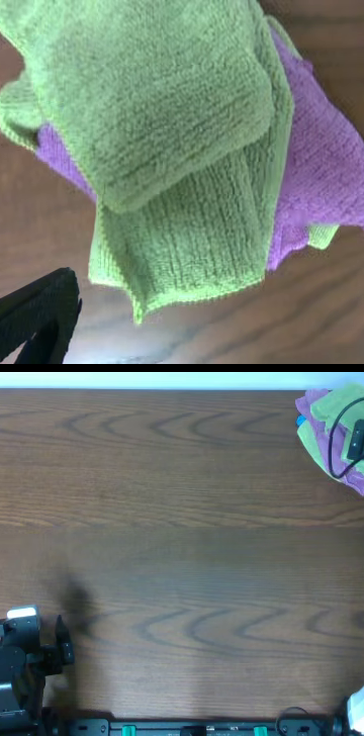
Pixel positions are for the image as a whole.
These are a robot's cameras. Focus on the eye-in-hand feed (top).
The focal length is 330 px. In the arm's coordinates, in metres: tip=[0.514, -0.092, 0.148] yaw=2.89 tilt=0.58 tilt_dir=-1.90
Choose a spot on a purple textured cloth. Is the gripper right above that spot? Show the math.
Purple textured cloth: pixel (334, 172)
Going straight down, the gripper lands at: (214, 257)
Error right in the image ≈ 0.070 m
Error up in the image ≈ 0.055 m
Image right, in the arm's axes = (cos(yaw), sin(yaw)) = (cos(2.89), sin(2.89)) = (-0.969, 0.249)
Image up, in the arm's axes = (-sin(yaw), cos(yaw)) = (-0.249, -0.969)
Move = error right × image right + error up × image up = 0.070 × (-0.969, 0.249) + 0.055 × (-0.249, -0.969) = (-0.082, -0.036) m
Target = tip + move = (0.514, -0.092) + (-0.082, -0.036) = (0.432, -0.128) m
Length of the move = √((-0.082)² + (-0.036)²) = 0.090 m
Lined up (within 0.02 m)? 0.090 ≥ 0.02, so no
